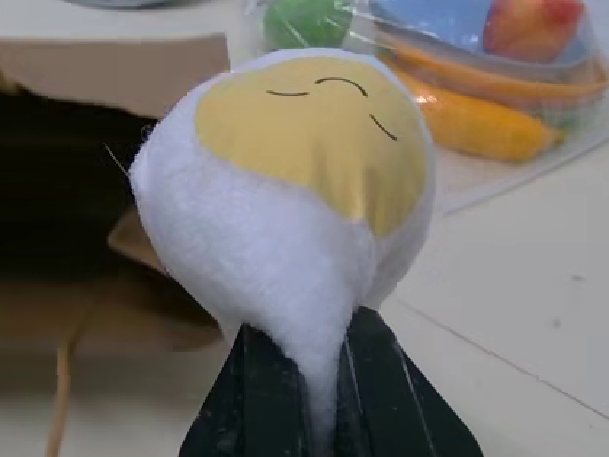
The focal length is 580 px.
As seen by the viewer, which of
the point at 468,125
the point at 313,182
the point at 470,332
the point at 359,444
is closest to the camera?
the point at 359,444

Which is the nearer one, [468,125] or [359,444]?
[359,444]

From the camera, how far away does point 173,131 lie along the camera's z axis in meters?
0.103

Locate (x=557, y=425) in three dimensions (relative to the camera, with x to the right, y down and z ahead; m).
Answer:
(0.115, 0.090, 0.268)

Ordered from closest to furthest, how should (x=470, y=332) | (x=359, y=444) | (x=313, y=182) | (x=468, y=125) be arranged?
(x=359, y=444) → (x=313, y=182) → (x=470, y=332) → (x=468, y=125)

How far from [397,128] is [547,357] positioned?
22.9 centimetres

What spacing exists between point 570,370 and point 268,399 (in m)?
0.272

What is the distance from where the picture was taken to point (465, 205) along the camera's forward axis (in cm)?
38.4

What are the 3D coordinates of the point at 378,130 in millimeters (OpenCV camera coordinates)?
(13, -18, 108)

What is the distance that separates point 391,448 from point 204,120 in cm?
6.6

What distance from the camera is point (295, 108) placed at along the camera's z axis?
10.3cm

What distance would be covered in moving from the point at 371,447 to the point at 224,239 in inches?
1.50

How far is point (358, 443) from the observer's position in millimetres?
63

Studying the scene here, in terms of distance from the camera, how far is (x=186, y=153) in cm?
9.8

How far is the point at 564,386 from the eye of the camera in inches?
11.30

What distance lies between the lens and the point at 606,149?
467mm

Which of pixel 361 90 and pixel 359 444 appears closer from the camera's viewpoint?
pixel 359 444

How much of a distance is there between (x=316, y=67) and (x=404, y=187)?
0.032 m

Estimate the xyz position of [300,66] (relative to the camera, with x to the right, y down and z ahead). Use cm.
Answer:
(-0.1, -3.3, 11.8)

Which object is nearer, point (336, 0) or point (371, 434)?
point (371, 434)

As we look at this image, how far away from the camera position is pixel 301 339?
74mm

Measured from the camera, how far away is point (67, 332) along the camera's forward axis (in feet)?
0.609

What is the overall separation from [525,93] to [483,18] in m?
0.083
